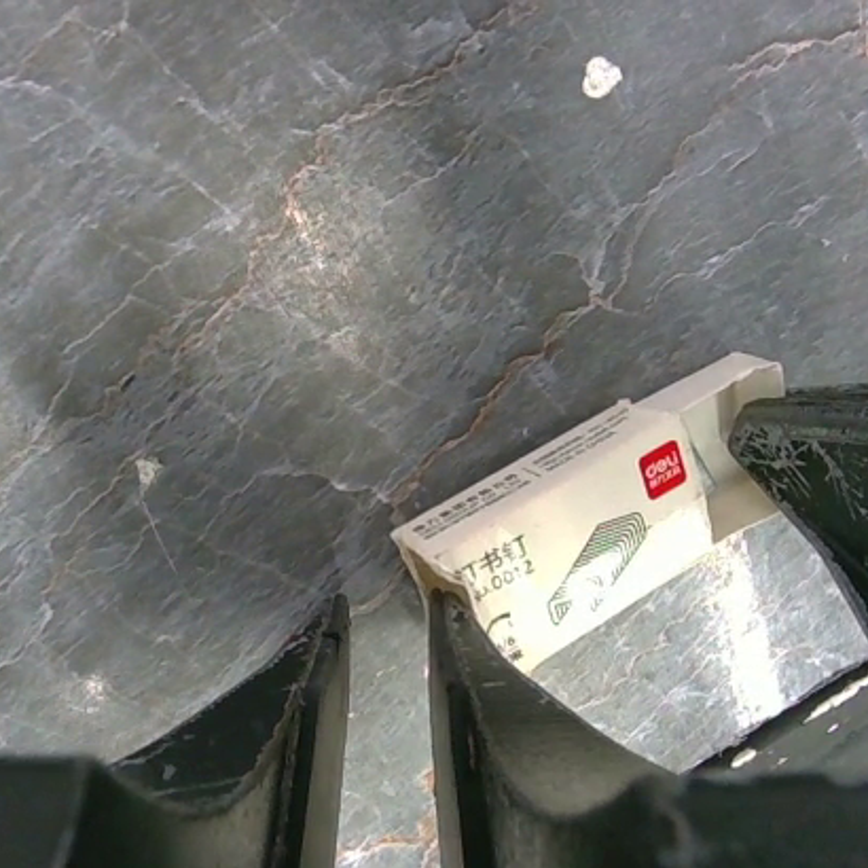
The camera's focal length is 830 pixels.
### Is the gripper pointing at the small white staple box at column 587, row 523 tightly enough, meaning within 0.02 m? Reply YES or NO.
NO.

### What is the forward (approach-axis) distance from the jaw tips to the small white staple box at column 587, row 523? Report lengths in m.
0.009

